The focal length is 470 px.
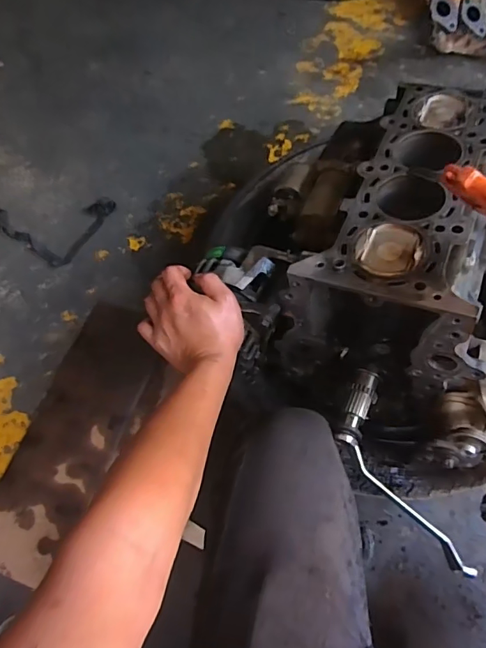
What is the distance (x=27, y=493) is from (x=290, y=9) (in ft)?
4.06

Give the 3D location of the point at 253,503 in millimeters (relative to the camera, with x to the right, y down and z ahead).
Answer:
(12, 199, 497)

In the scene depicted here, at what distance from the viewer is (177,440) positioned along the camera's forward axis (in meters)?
0.37

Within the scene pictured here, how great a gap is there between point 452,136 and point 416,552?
60.3 centimetres

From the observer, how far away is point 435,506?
72.6 cm

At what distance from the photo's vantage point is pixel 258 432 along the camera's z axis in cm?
56.4

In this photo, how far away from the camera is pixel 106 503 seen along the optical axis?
11.70 inches

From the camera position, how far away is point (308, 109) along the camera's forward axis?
43.13 inches

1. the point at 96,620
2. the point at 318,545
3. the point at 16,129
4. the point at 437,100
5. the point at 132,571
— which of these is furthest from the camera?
the point at 16,129

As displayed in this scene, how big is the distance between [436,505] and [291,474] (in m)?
0.36

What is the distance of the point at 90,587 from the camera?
26.0 cm

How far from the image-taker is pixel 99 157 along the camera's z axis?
1.07 metres

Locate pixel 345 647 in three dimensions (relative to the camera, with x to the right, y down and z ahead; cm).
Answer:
(9.9, 31.5, 41.9)

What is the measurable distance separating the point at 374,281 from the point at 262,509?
267mm

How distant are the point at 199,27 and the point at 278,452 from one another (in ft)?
3.61

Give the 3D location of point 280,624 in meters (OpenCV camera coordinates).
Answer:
(0.035, 0.281, 0.408)

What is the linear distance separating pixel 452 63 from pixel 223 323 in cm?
100.6

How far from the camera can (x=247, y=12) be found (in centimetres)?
123.8

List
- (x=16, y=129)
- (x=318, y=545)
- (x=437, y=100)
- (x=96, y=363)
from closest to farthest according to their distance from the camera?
(x=318, y=545) → (x=437, y=100) → (x=96, y=363) → (x=16, y=129)

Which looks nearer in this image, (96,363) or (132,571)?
(132,571)

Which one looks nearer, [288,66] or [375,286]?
[375,286]

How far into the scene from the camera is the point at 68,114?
1.15m

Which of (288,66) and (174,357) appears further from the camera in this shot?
(288,66)
